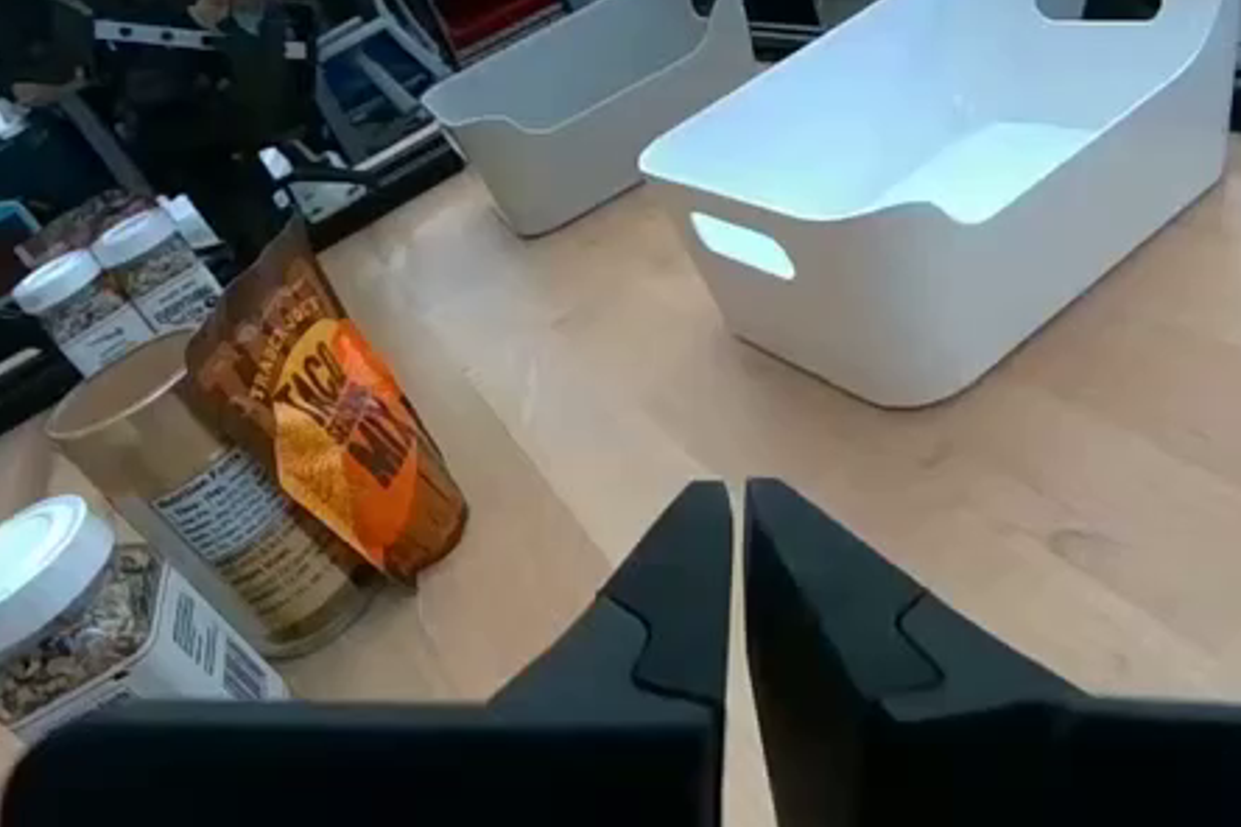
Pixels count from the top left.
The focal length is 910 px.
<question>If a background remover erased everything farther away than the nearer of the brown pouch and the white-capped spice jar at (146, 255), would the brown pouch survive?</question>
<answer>yes</answer>
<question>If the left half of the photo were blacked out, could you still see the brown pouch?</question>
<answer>no</answer>
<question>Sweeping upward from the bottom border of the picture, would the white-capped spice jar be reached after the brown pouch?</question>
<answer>yes</answer>
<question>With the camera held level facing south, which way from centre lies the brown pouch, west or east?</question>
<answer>east</answer>
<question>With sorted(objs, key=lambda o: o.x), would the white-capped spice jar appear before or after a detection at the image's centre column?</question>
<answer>before</answer>
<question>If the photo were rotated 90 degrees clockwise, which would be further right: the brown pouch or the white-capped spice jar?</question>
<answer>the white-capped spice jar</answer>
